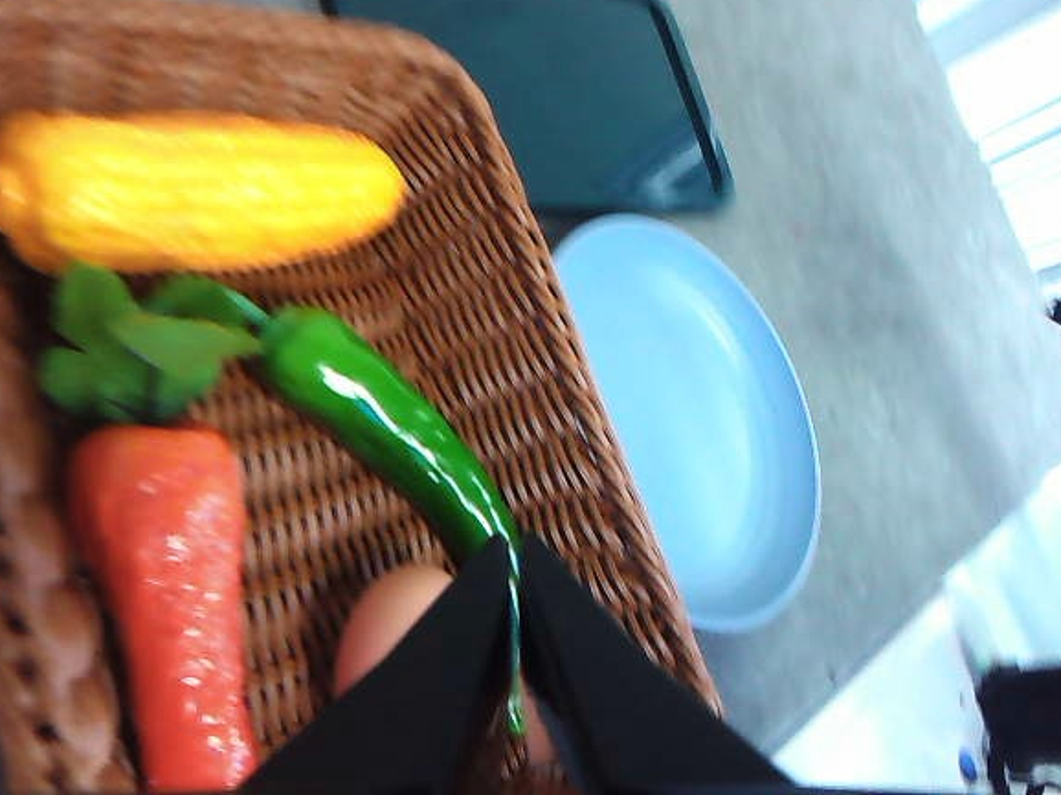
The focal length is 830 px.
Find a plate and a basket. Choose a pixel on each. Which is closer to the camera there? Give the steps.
Plate: pixel (694, 373), depth ≈ 45.2 cm
Basket: pixel (454, 294), depth ≈ 32.0 cm
Depths: 32.0 < 45.2
Answer: basket
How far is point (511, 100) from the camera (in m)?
0.423
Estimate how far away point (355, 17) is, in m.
0.372
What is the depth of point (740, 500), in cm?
44.2
